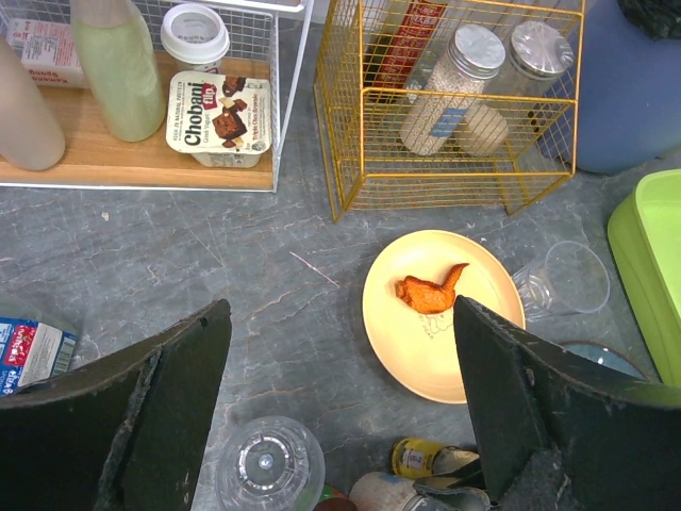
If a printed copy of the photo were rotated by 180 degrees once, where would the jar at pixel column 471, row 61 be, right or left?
left
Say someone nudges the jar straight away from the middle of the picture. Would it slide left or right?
right
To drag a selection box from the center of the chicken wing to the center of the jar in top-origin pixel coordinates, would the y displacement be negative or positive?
negative
